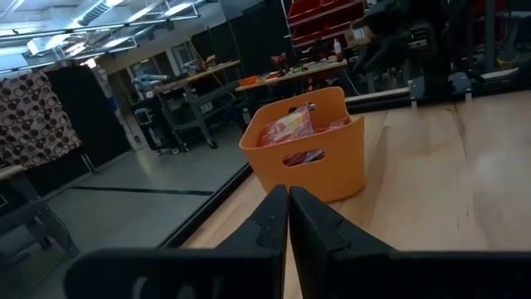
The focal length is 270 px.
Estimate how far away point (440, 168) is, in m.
0.412
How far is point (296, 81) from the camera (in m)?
3.360
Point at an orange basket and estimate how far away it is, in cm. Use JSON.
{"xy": [333, 166], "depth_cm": 38.4}
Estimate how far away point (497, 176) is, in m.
0.358
